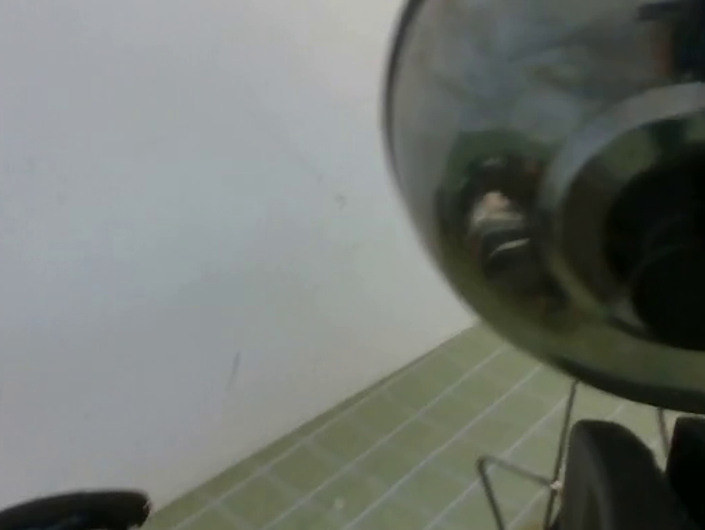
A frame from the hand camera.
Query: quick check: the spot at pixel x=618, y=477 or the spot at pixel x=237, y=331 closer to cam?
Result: The spot at pixel x=618, y=477
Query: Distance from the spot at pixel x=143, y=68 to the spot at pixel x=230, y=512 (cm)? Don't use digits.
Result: Thirty-one centimetres
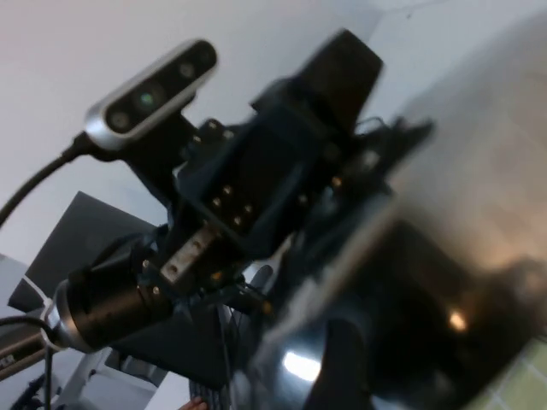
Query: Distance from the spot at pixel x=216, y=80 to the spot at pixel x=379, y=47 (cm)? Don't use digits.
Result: Thirty-eight centimetres
